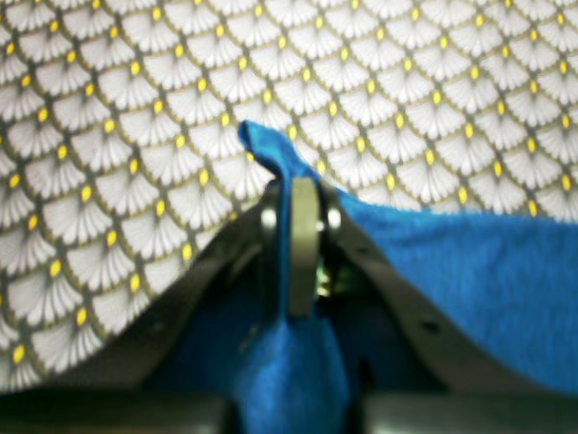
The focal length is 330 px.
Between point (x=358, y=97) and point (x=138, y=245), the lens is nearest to point (x=138, y=245).
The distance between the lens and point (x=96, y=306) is 0.160 metres.
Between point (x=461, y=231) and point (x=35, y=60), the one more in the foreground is point (x=461, y=231).
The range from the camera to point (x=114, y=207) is 0.173 metres.
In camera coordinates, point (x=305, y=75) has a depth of 0.198 metres.
